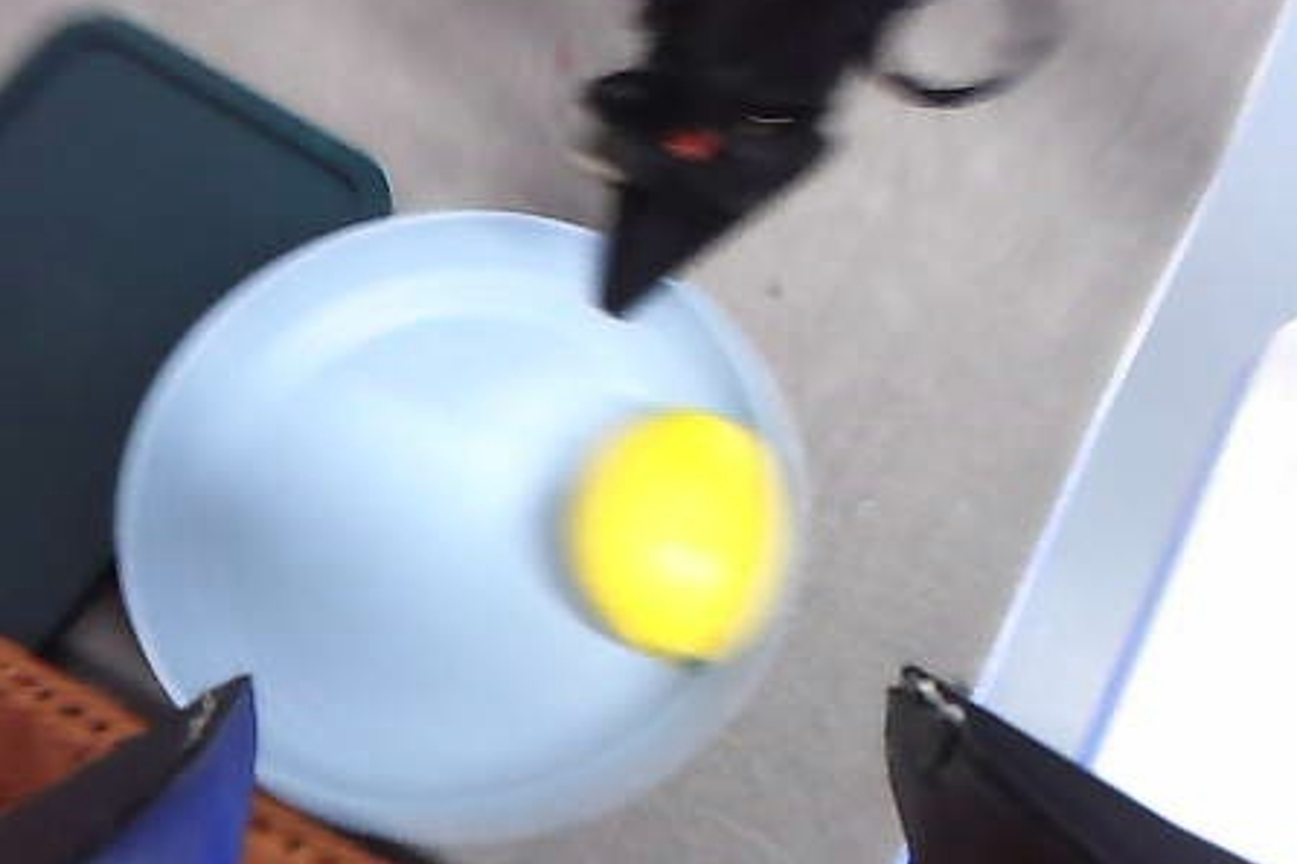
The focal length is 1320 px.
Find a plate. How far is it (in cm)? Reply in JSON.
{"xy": [353, 536], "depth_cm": 46.6}
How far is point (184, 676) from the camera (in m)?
0.416
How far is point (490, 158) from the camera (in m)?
0.534
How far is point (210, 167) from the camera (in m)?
0.523
